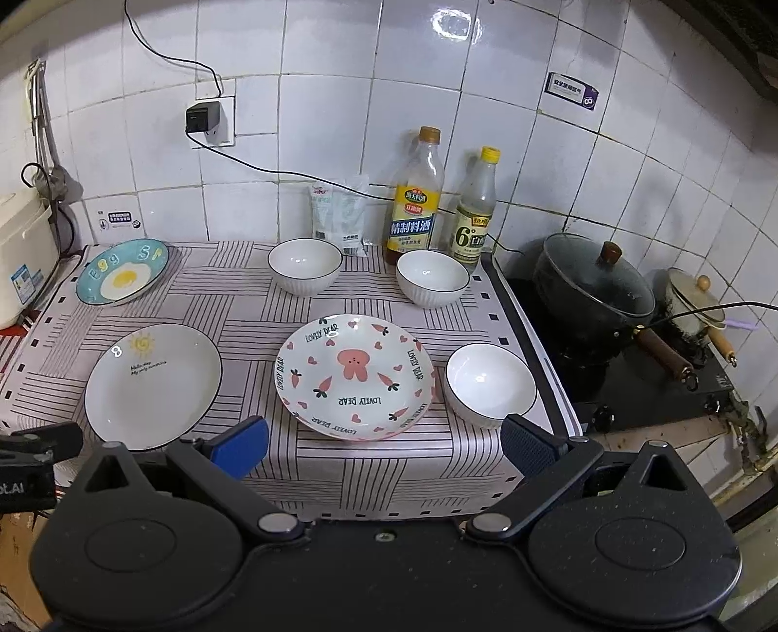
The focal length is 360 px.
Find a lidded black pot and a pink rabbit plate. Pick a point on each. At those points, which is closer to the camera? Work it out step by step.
Lidded black pot: pixel (596, 292), depth ≈ 56.4 cm
Pink rabbit plate: pixel (355, 377), depth ≈ 47.2 cm
Compare the depths: 47.2 < 56.4
Closer to the camera: pink rabbit plate
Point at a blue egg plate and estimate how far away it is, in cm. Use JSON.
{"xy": [123, 278], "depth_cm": 55.2}
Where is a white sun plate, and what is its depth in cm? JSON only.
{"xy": [153, 384], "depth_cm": 41.8}
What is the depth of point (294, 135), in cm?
55.0
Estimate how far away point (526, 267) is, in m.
0.80
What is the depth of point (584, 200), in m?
0.67
